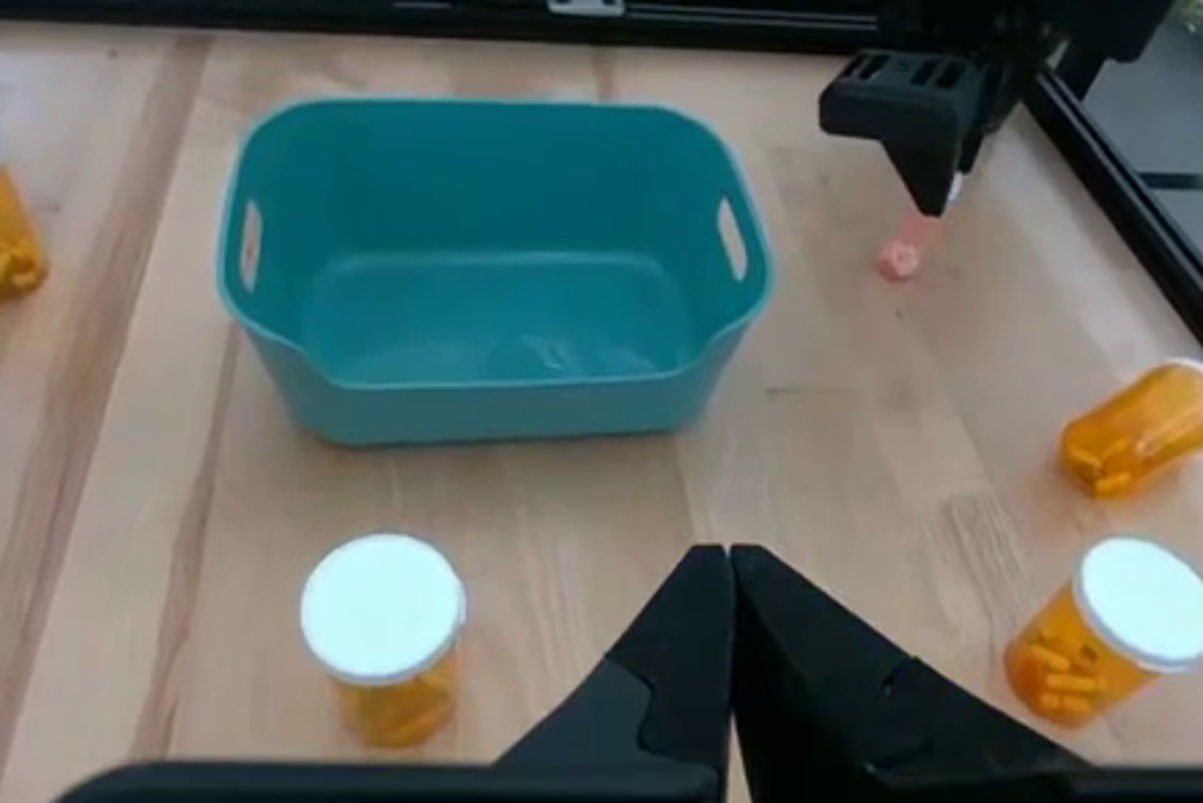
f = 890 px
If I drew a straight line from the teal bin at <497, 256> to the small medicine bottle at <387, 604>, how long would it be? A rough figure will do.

Best guess: 23 cm.

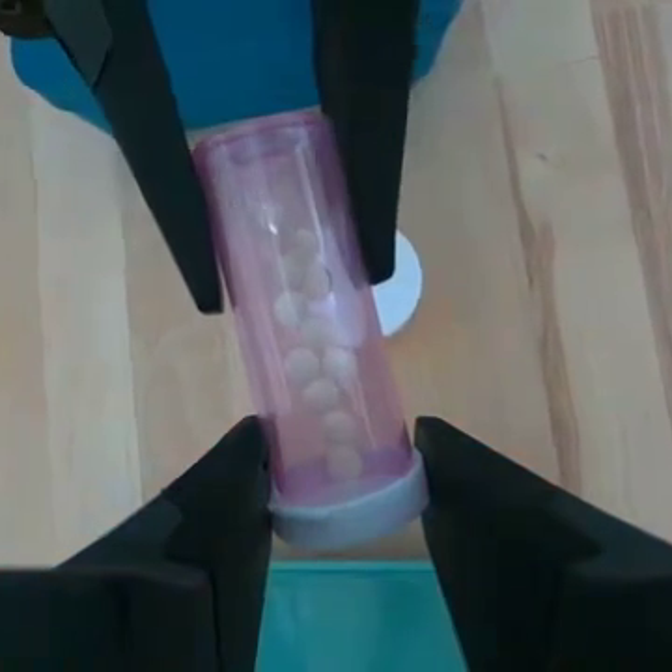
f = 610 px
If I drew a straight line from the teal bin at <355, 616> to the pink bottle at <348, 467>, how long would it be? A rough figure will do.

Best guess: 20 cm.

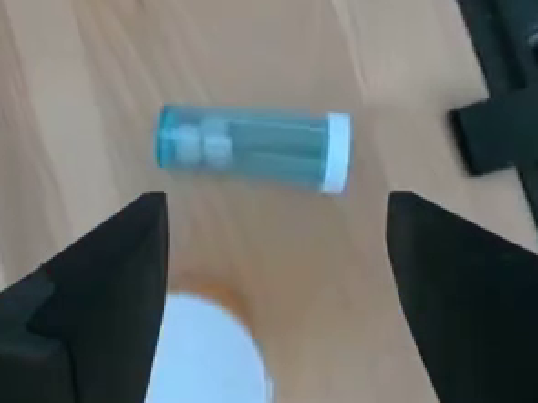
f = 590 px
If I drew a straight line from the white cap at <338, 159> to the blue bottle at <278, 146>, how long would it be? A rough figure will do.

Best guess: 2 cm.

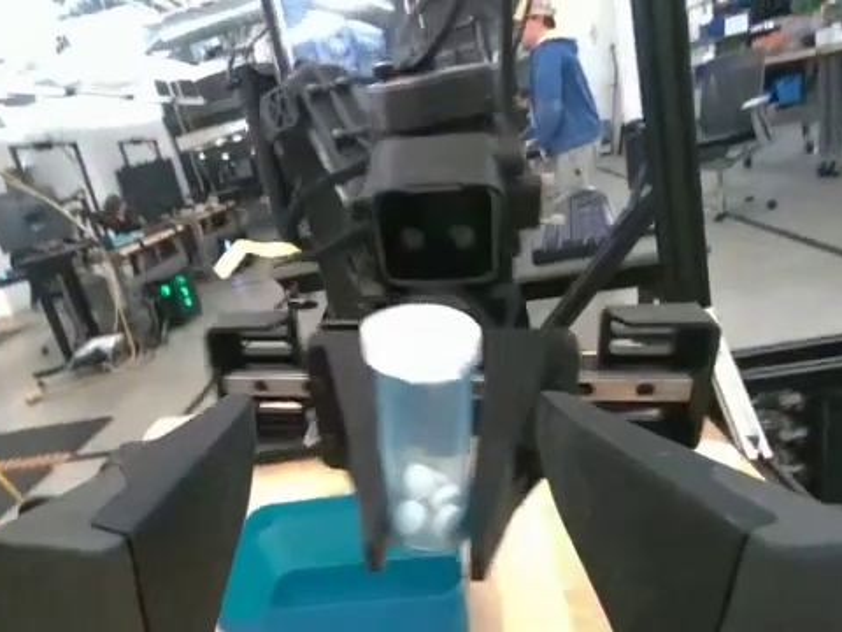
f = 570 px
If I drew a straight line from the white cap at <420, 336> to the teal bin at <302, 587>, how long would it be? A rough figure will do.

Best guess: 42 cm.

